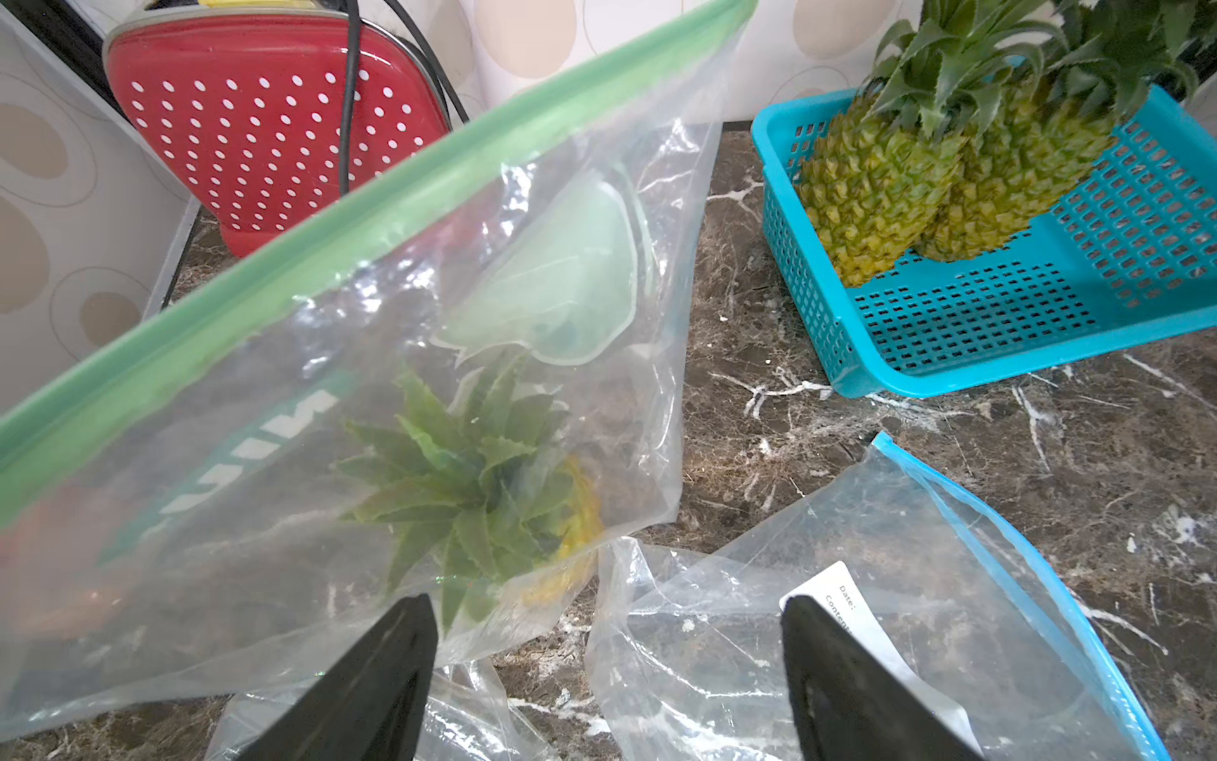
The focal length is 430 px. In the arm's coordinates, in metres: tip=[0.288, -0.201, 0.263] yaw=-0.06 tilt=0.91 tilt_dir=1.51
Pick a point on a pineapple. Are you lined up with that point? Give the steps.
Pineapple: at (881, 170)
Going straight down, the gripper lands at: (602, 602)
Gap right in the picture ≈ 0.202 m
Gap up in the picture ≈ 0.268 m
Picture right, in the arm's axes = (cos(yaw), sin(yaw)) = (cos(-0.06), sin(-0.06)) = (0.998, -0.060)
Picture up, in the arm's axes = (-sin(yaw), cos(yaw)) = (0.060, 0.998)
Move = gap right * picture right + gap up * picture up = 0.202 * (0.998, -0.060) + 0.268 * (0.060, 0.998) = (0.218, 0.255) m
New position = tip + move = (0.288, -0.201) + (0.218, 0.255) = (0.506, 0.054) m
Length of the move = sqrt(0.218^2 + 0.255^2) = 0.335 m
Lined up (within 0.02 m)? 0.335 >= 0.02, so no
